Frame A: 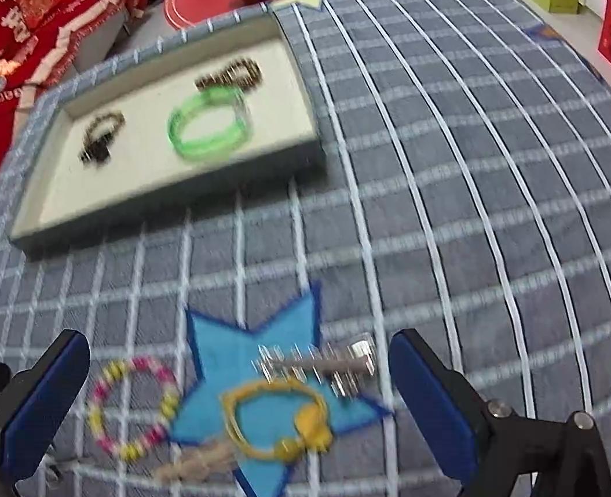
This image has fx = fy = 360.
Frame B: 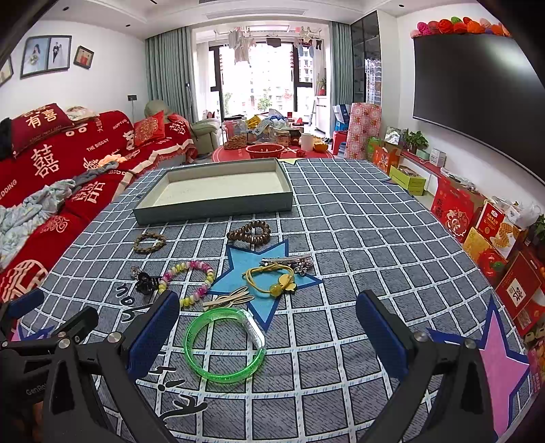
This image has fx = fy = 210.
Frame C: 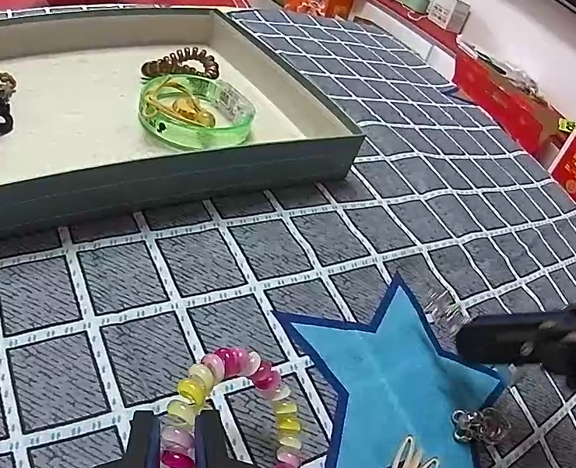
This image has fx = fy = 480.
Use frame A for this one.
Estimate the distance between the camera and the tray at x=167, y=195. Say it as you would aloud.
Two hundred thirty-four millimetres.
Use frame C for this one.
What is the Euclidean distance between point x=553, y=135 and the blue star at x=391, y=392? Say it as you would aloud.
One thousand six hundred nineteen millimetres.
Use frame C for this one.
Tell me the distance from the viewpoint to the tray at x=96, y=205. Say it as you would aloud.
Two hundred sixteen millimetres.
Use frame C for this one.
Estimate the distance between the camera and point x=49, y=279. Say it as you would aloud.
One hundred eighty-nine millimetres.
